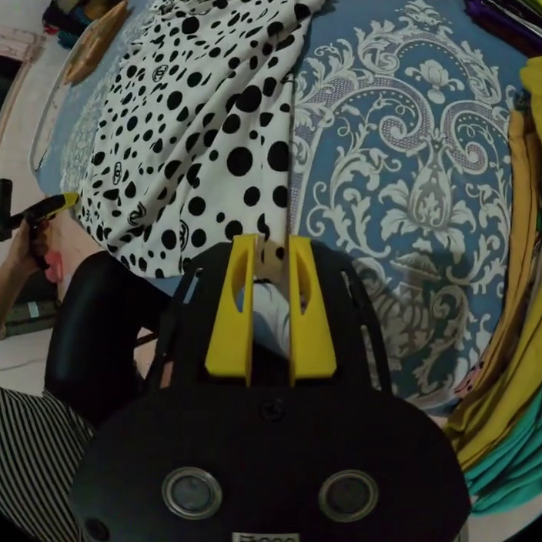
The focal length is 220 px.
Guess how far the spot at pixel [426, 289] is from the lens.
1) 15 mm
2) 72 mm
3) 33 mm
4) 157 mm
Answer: 4
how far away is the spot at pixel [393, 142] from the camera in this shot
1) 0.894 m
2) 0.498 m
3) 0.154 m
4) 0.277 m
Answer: 3
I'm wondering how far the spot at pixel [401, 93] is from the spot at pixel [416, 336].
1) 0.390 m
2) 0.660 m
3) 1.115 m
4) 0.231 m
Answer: 4
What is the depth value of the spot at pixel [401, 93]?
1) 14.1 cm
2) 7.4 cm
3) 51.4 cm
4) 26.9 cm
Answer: 1
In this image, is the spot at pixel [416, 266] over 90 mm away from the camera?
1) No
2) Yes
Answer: 2
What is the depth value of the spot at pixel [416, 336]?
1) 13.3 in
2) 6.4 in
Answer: 2
